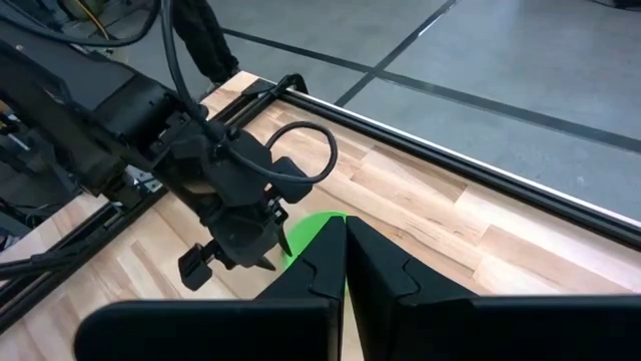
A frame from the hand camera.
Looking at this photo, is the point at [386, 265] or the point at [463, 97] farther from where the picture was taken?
point at [463, 97]

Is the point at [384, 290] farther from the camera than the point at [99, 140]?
Nope.

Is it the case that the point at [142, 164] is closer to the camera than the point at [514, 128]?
Yep.

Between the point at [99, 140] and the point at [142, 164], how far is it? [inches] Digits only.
1.9

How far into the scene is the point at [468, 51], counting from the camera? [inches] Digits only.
84.1

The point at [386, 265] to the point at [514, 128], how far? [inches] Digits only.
73.9

